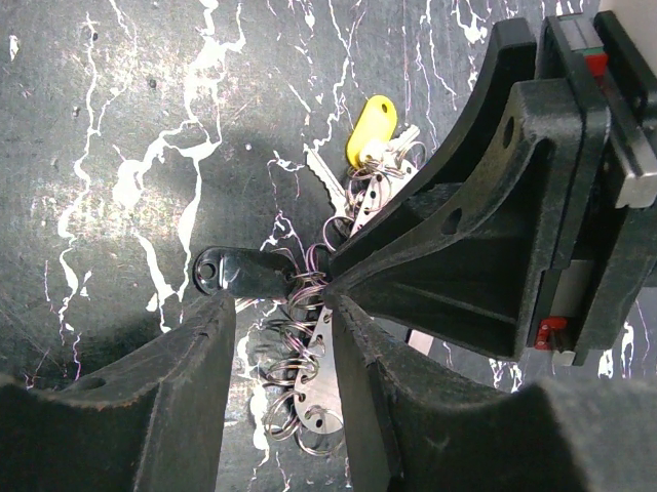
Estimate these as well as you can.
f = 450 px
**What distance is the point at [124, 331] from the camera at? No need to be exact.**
around 17 centimetres

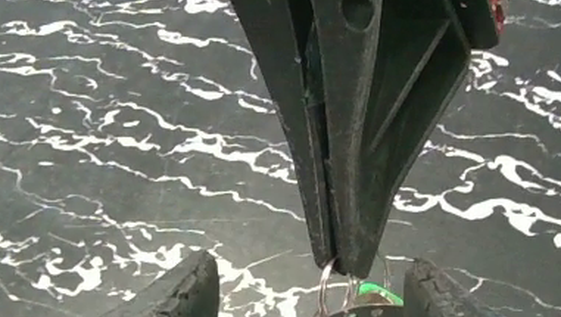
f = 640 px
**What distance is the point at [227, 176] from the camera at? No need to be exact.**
around 46 centimetres

